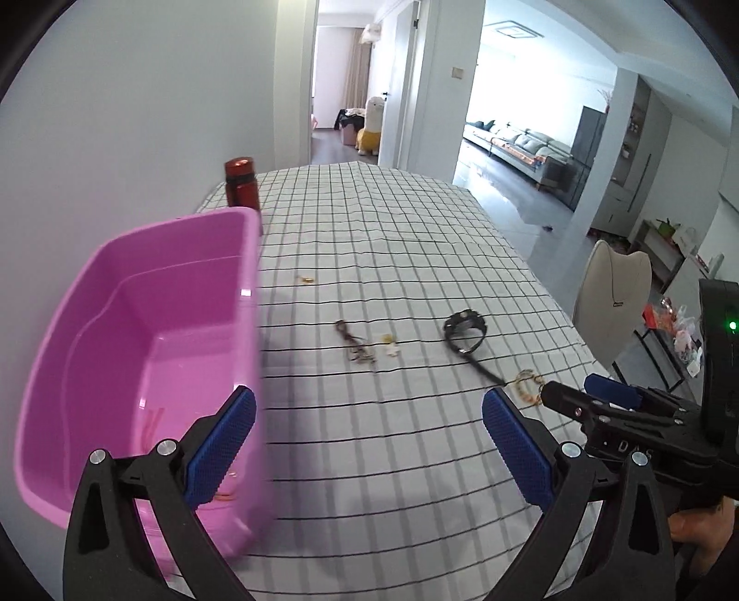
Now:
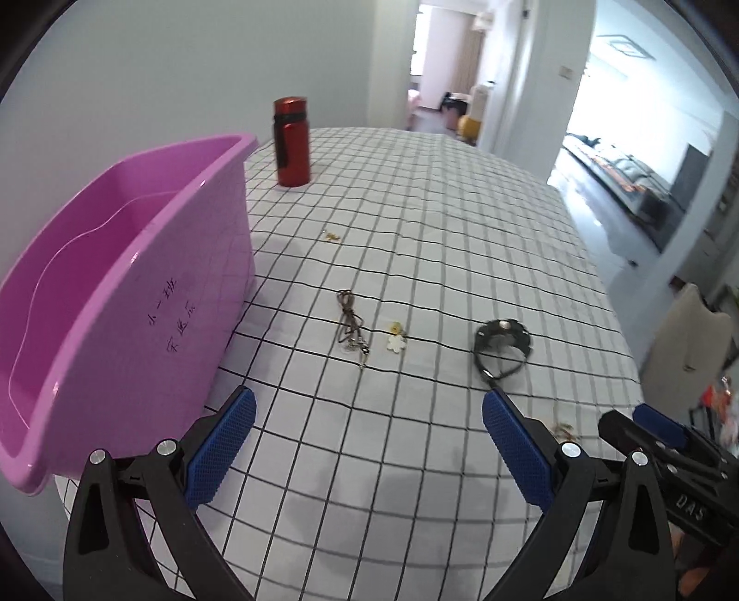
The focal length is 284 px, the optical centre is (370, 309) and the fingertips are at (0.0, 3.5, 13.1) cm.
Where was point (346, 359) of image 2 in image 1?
[361, 371]
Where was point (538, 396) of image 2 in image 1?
[501, 357]
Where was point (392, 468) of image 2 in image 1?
[426, 432]
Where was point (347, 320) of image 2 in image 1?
[350, 343]
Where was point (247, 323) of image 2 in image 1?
[272, 367]
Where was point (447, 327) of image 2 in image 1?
[421, 328]
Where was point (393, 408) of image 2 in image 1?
[408, 393]
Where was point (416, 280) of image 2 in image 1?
[386, 299]
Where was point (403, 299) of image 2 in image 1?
[383, 316]
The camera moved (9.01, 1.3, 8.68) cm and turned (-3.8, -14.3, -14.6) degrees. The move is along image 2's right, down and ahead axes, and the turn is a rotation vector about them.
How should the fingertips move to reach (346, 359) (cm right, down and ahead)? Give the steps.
In image 1: (361, 371)
Lens distortion: small
With the camera's turn undone = (361, 371) rotated by (3.8, 14.3, 14.6) degrees = (419, 357)
Parallax in x = 419 - 346 = 73 px
Pixels from centre = 419 - 370 = 49 px
Depth = (focal length * move right - pixels from centre * move ahead) / parallax = (284 * 9.01 - 49 * 8.68) / 73 = (2558.84 - 425.32) / 73 = 2133.52 / 73 = 29.2 cm
Right of the camera = (x - centre x) * depth / focal length = (346 - 370) * 29.2 / 284 = -2.5 cm
Down from the camera = (y - centre y) * depth / focal length = (359 - 309) * 29.2 / 284 = 5.1 cm
Offset = (right, down, depth) - fingertips = (-2.5, 5.1, 29.2) - (0.0, 3.5, 13.1) = (-2.5, 1.6, 16.1) cm
Would closing now pinch that exact spot? no
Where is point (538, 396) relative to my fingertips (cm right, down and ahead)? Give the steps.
In image 1: (501, 357)
Lens distortion: too large to triangulate
Estimated depth: about 27.5 cm
Right of the camera: about 19.4 cm
Down from the camera: about 10.1 cm
Offset = (right, down, depth) - fingertips = (19.4, 10.1, 27.5) - (0.0, 3.5, 13.1) = (19.4, 6.6, 14.4) cm
Would closing now pinch that exact spot? no
